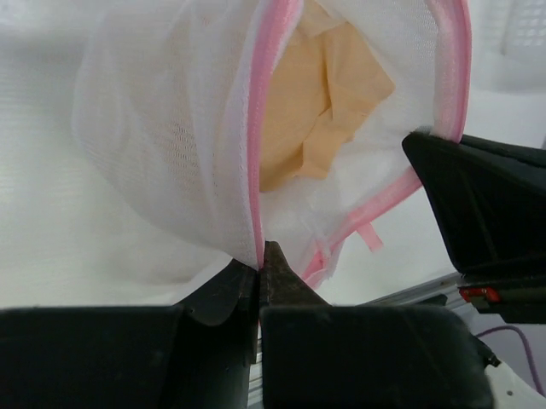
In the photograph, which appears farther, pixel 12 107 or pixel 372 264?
pixel 372 264

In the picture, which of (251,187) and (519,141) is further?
(519,141)

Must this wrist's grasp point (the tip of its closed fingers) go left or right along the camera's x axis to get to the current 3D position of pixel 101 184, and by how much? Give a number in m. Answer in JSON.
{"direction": "left", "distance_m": 0.122}

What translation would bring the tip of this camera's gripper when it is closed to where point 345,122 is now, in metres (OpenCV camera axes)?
(0.050, -0.072, 0.062)

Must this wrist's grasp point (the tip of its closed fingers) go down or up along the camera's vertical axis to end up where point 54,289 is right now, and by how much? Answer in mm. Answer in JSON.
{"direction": "down", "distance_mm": 46}

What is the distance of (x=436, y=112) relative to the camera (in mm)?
174

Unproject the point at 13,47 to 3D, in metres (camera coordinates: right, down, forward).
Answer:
(-0.150, -0.093, 0.190)

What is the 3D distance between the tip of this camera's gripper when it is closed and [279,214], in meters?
0.10

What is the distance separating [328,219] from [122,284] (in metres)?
0.18

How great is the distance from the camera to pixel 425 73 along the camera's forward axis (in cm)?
16.7

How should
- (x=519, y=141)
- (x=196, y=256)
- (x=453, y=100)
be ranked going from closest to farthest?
(x=453, y=100)
(x=196, y=256)
(x=519, y=141)

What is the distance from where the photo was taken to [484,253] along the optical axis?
6.55 inches

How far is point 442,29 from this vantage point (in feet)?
0.48

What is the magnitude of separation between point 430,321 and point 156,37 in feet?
0.75

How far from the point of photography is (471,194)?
0.546ft

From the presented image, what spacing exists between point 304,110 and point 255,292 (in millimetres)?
151

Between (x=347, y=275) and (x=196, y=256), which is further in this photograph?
(x=347, y=275)

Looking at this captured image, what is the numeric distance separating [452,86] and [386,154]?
2.43 inches

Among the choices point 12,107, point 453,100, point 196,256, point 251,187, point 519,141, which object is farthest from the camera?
point 519,141

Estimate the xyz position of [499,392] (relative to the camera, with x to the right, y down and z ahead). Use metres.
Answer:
(0.285, 0.233, 0.420)

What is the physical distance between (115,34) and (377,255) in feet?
1.29

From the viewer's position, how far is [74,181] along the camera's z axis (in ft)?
0.77

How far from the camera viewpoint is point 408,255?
1.662 feet

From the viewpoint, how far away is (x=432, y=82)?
0.17m

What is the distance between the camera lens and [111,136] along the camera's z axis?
0.706ft

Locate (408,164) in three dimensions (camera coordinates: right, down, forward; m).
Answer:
(0.081, -0.027, 0.204)

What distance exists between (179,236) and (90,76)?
5.34 inches
